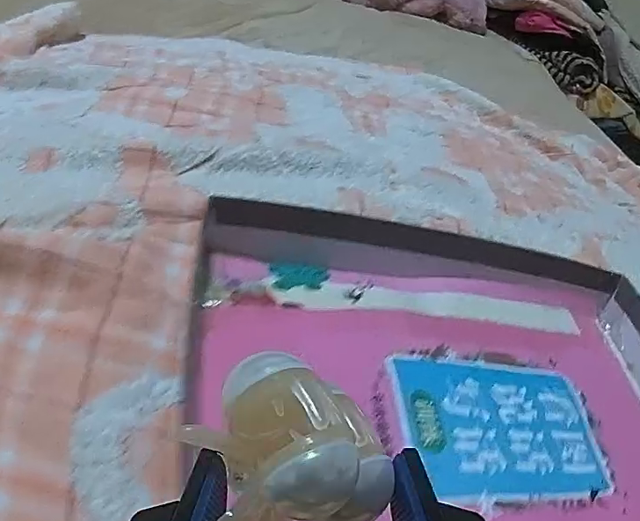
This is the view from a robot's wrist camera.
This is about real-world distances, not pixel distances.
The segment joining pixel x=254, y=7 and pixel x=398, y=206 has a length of 71.4 cm.
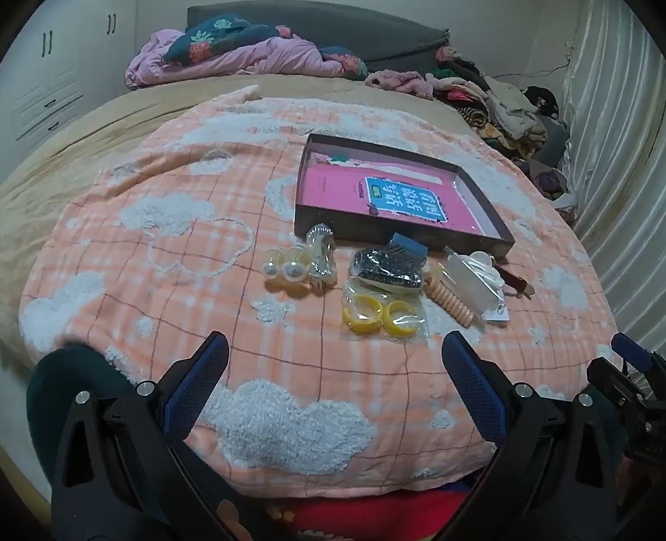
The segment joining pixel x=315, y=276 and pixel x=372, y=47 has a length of 210.7 cm.
